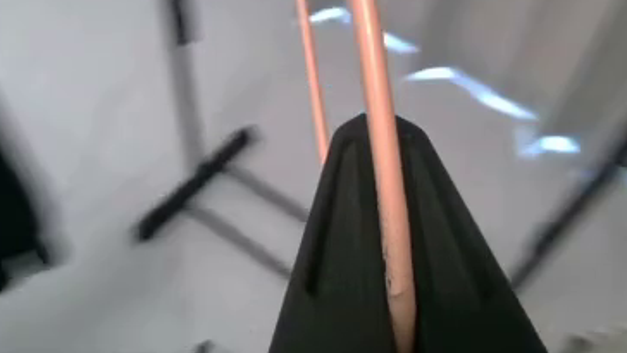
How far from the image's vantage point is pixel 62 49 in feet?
5.274

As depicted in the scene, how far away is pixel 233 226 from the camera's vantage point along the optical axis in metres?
1.330

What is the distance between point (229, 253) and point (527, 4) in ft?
3.137

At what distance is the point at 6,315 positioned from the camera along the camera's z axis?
117.3 cm

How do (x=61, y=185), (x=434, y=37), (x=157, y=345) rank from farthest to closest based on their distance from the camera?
(x=434, y=37) > (x=61, y=185) > (x=157, y=345)

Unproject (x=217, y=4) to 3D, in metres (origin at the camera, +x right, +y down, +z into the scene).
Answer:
(-0.309, -0.556, 1.775)

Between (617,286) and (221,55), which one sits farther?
(221,55)

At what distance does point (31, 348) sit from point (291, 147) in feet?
2.431

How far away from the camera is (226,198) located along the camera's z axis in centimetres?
137.2

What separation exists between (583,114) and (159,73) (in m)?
1.170

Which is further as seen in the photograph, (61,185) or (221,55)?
(221,55)

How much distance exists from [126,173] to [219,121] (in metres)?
0.277

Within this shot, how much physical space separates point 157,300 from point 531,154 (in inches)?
41.11

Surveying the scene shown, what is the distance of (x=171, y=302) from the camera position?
3.997 ft

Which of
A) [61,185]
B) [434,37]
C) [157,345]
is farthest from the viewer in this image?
[434,37]

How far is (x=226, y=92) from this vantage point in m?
1.568

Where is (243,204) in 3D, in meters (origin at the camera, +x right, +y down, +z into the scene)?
(-0.170, 0.065, 1.366)

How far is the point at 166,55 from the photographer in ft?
5.259

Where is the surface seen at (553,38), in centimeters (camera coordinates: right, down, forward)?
(61.3, -35.2, 138.5)

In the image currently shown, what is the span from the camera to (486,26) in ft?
4.907

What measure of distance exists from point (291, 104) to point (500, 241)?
0.664 meters

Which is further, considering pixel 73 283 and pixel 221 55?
pixel 221 55

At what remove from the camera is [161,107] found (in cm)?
151.6
